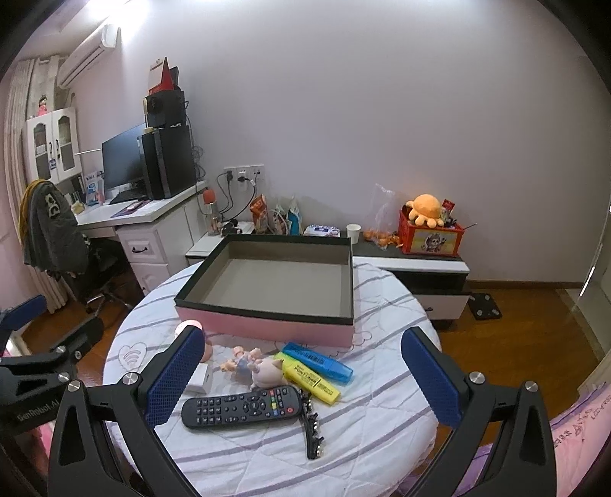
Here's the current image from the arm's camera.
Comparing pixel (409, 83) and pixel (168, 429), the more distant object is pixel (409, 83).
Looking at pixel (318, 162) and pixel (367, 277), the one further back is pixel (318, 162).
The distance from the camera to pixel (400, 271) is 1.028 metres.
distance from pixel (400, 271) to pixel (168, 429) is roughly 1.045 metres
